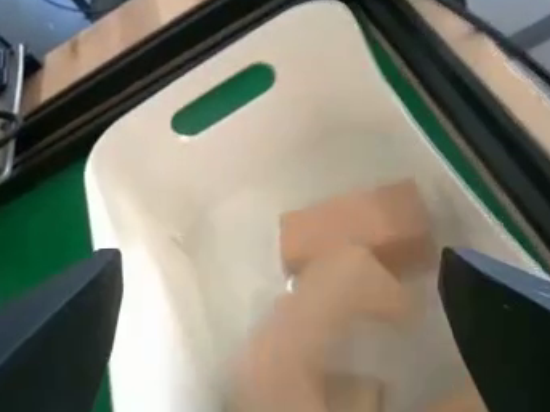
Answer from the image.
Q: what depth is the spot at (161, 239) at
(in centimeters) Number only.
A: 25.5
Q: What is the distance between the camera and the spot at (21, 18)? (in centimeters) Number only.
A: 214.8
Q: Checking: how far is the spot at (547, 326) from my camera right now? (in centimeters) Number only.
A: 8.1
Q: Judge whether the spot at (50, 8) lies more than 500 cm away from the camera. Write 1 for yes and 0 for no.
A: 0
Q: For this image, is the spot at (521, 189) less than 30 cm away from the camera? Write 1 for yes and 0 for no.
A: 1
